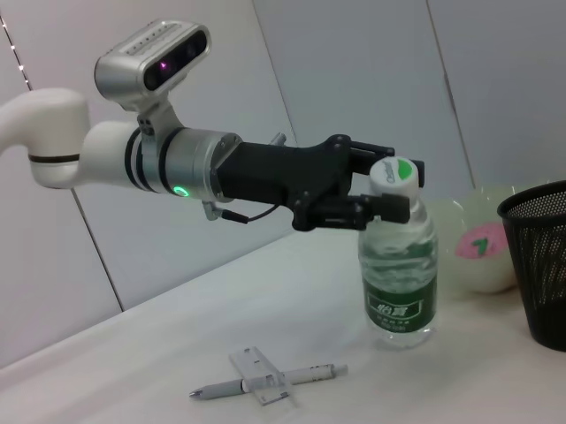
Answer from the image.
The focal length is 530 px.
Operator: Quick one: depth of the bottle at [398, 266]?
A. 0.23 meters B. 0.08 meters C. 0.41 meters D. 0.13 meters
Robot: C
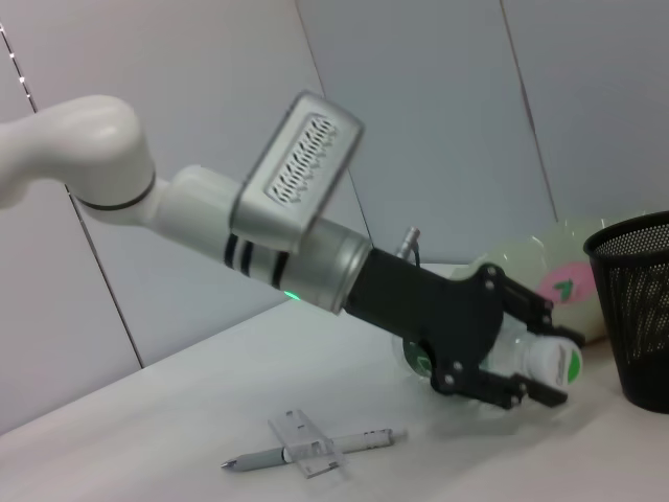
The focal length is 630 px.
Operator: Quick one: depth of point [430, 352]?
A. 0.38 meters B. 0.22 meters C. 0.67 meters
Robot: A
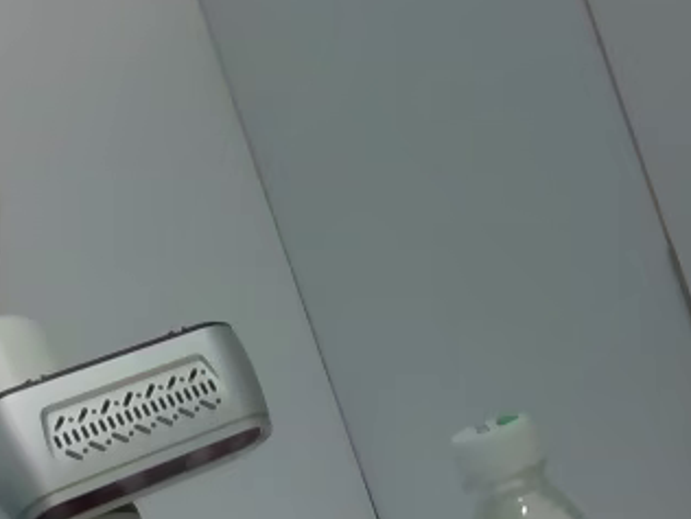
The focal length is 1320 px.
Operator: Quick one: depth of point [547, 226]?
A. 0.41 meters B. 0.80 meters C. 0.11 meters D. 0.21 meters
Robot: B
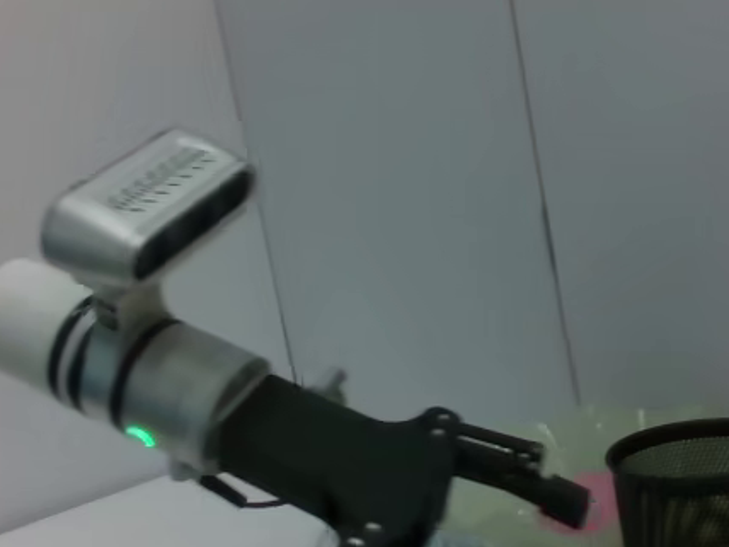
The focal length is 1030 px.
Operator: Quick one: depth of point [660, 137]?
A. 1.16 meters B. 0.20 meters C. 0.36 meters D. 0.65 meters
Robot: D
